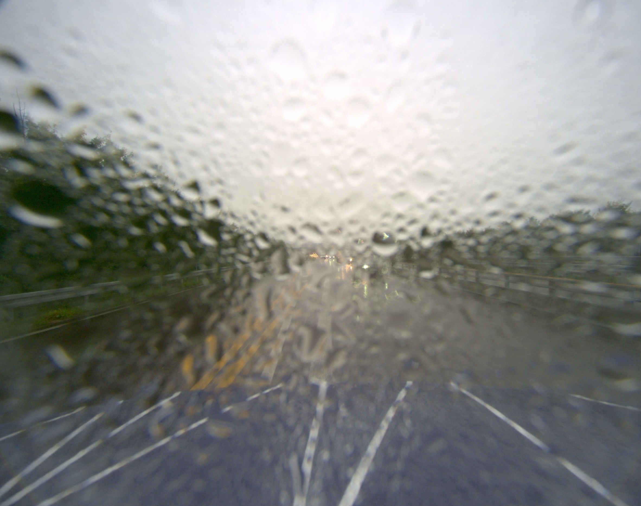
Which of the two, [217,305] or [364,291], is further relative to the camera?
[364,291]

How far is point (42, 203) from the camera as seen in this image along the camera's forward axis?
9.82 metres

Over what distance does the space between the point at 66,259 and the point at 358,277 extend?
15189 millimetres

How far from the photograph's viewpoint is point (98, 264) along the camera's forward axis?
12.4 m

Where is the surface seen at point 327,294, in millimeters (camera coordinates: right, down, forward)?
(314, 1758, 10322)

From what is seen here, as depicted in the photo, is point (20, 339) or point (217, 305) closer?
point (20, 339)

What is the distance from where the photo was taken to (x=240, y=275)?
82.0ft

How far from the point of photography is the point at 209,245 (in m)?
28.6

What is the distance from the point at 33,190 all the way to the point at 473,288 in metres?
18.0

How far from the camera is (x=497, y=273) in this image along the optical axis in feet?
56.3

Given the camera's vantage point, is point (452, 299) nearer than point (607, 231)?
Yes

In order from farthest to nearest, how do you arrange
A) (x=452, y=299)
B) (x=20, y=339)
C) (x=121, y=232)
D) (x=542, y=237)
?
1. (x=542, y=237)
2. (x=121, y=232)
3. (x=452, y=299)
4. (x=20, y=339)

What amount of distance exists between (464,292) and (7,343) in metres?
13.0

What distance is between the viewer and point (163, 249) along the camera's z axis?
18089 mm

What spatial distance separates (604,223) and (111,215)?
54275mm

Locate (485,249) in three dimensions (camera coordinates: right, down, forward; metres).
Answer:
(39.74, -0.84, 58.38)

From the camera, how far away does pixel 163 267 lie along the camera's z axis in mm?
17915

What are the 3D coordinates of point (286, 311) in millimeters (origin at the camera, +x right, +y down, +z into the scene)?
(-1020, 1773, 7377)

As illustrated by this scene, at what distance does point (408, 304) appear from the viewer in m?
8.00

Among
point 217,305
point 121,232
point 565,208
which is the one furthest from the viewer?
point 565,208

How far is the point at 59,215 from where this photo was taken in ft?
37.7

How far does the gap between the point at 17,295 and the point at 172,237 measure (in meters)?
11.7

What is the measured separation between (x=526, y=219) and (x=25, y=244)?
64.4 metres
